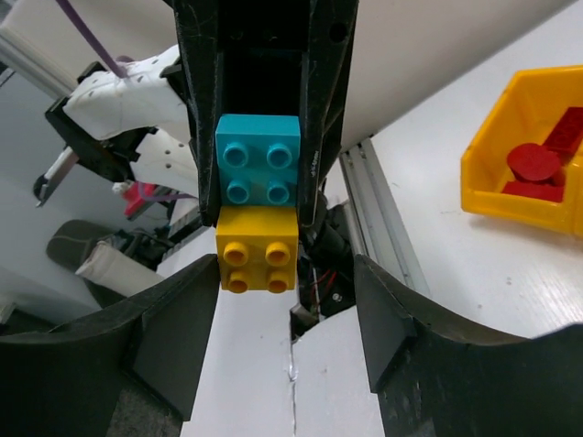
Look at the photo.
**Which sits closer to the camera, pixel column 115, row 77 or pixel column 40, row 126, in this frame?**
Pixel column 115, row 77.

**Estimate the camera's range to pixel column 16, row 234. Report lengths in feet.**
7.5 feet.

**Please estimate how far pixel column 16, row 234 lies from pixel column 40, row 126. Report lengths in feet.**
2.3 feet.

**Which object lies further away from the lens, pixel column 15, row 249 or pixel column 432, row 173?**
Pixel column 15, row 249.

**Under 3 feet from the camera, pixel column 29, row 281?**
No.

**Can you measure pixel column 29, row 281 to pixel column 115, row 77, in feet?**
8.1 feet.

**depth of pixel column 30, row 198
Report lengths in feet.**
7.6 feet.

